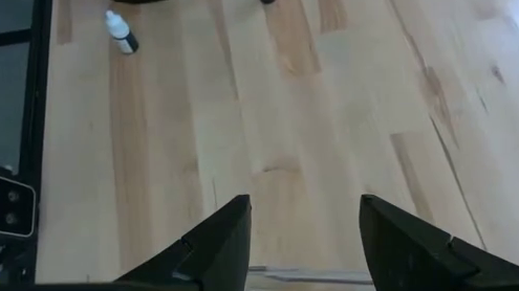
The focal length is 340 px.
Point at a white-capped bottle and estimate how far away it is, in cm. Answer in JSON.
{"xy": [117, 26], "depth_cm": 32.0}
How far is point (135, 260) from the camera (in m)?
0.28
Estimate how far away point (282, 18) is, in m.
0.37
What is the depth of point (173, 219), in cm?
28.7
